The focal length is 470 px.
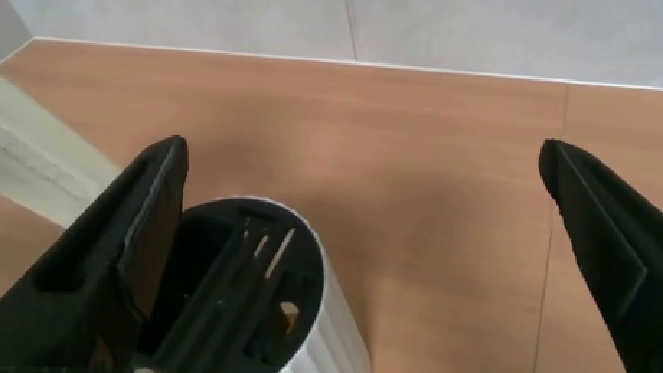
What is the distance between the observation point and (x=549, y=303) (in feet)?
1.57

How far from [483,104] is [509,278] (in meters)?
0.29

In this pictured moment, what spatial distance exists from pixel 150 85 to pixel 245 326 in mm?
735

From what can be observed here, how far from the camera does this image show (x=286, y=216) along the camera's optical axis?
0.34 metres

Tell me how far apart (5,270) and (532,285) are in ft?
2.17

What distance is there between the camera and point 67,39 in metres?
1.07

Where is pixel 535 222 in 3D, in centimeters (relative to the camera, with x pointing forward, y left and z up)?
(54.9, -23.7, -4.1)

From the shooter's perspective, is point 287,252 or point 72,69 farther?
point 72,69

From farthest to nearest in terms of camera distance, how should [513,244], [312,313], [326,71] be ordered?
[326,71] → [513,244] → [312,313]

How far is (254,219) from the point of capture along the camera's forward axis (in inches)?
13.33

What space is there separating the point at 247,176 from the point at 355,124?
0.18m

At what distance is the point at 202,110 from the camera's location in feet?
2.69

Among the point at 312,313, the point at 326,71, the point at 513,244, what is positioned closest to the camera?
the point at 312,313

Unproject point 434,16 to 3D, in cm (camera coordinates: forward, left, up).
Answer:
(68.0, -15.2, 25.0)

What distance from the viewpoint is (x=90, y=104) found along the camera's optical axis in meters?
0.89

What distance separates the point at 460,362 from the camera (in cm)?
45.3

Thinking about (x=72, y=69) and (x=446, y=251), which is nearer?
(x=446, y=251)

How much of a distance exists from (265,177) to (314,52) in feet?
0.89

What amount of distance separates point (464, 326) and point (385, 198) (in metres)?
0.19

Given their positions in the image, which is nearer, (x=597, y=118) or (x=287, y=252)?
(x=287, y=252)

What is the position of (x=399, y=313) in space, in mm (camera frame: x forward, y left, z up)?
(497, -71, -131)

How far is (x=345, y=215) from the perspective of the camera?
600 millimetres

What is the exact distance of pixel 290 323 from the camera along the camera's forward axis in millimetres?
289
